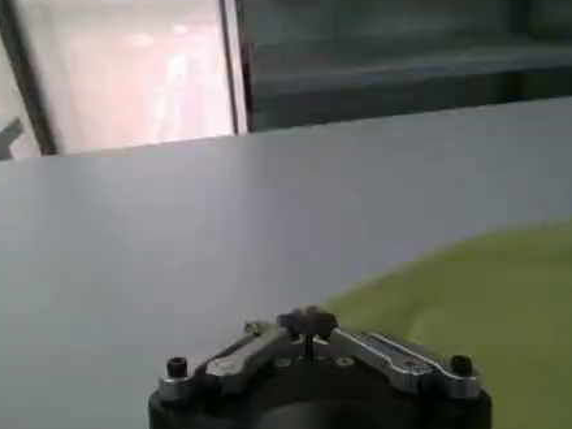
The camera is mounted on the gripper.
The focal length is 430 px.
Would you say the spot at pixel <267, 230> or the spot at pixel <169, 94> is farther from the camera?
Answer: spot at pixel <169, 94>
From the camera, how far is the spot at pixel <99, 72> (mm)? Number only.
Answer: 1487
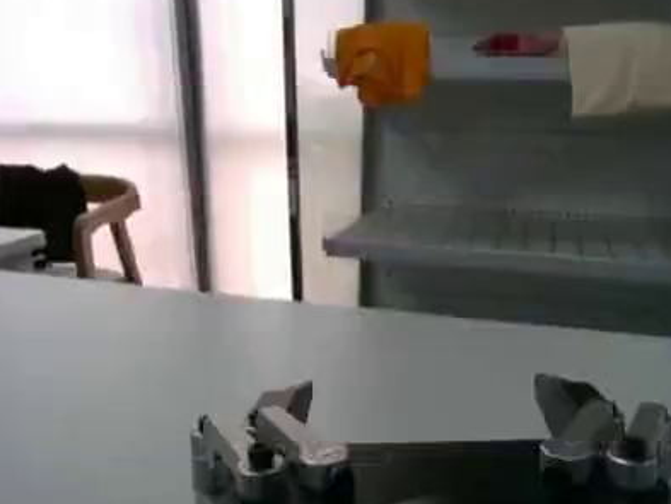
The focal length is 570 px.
Would you say the spot at pixel <11, 378> or the spot at pixel <260, 2> is farther from the camera?
Answer: spot at pixel <260, 2>
From the camera, how far is the spot at pixel <57, 105> (mm)? Number only.
Answer: 2206
